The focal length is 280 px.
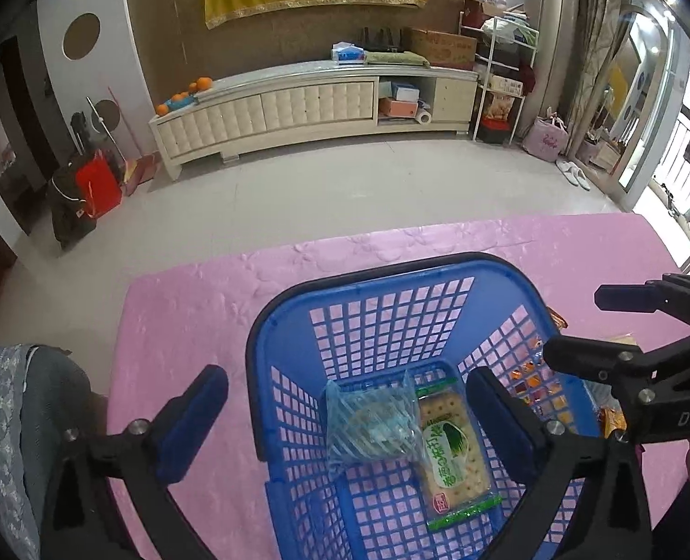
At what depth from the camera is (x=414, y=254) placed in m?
0.332

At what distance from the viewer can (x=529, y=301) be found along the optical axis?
0.488 ft

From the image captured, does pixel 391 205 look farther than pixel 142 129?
No

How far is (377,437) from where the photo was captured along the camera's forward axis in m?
0.179

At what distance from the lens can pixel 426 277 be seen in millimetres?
164

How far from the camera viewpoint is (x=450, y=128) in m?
1.350

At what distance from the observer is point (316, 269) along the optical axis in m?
0.321

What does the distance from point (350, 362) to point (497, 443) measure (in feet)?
0.504

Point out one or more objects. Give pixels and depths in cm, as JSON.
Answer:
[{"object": "cracker pack", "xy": [454, 454], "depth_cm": 18.8}, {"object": "blue-striped bag", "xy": [371, 429], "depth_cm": 18.3}]

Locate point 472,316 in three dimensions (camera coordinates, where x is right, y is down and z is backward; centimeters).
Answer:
(9.5, 2.6, -19.3)

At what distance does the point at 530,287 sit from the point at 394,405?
12.5 cm

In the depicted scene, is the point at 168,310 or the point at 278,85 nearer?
the point at 168,310

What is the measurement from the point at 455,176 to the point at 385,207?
0.414m

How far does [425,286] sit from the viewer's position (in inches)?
6.67

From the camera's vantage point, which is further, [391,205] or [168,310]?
[391,205]

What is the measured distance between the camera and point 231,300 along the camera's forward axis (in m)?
0.298

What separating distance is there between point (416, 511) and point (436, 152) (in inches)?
56.41

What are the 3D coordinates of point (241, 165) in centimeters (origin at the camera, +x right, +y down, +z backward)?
(-50.5, -56.2, -123.5)
